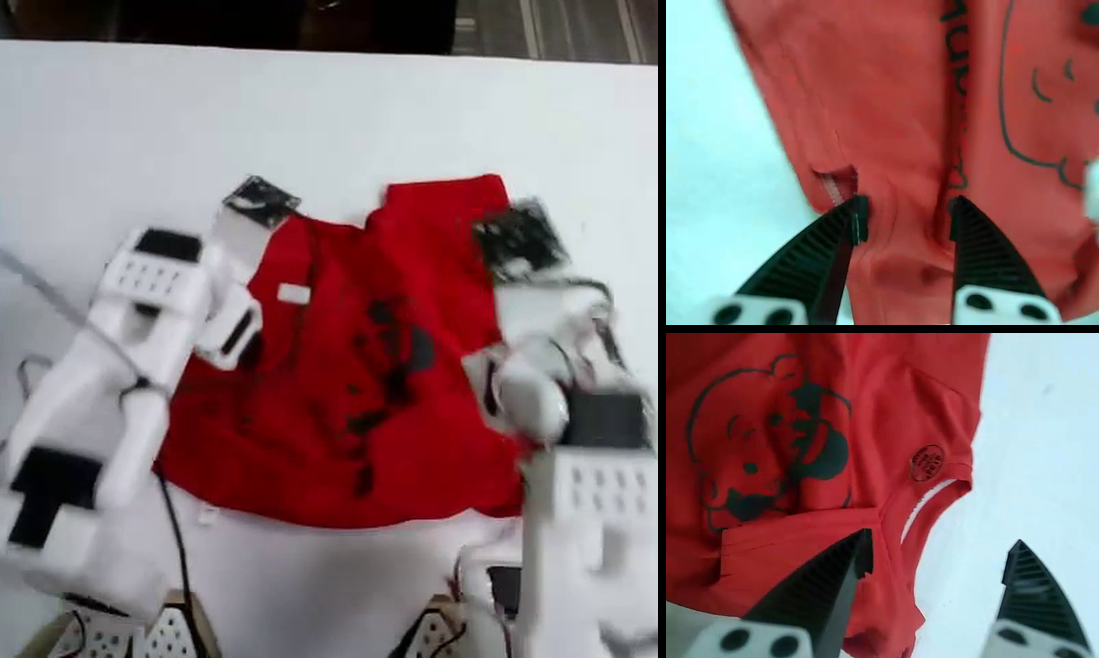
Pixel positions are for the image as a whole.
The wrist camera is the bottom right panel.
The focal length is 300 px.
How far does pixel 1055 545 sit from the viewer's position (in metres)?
0.26

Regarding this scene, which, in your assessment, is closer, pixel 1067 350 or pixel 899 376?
pixel 899 376

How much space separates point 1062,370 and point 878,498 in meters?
0.21

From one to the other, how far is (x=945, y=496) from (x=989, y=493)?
41 millimetres

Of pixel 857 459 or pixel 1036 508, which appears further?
pixel 1036 508

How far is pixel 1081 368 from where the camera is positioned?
278 millimetres

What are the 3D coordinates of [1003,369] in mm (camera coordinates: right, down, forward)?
(98, -108, 264)

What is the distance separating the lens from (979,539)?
0.25 m

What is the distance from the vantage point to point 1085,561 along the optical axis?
266mm

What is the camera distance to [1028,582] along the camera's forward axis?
3.76 inches

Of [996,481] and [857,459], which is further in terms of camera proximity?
[996,481]

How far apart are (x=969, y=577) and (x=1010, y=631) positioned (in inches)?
7.00

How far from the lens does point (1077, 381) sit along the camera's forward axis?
0.28 metres

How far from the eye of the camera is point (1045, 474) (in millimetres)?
264

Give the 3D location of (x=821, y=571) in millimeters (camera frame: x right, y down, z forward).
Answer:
(-23, 26, 104)

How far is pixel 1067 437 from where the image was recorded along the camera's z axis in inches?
10.63

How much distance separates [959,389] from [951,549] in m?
0.12
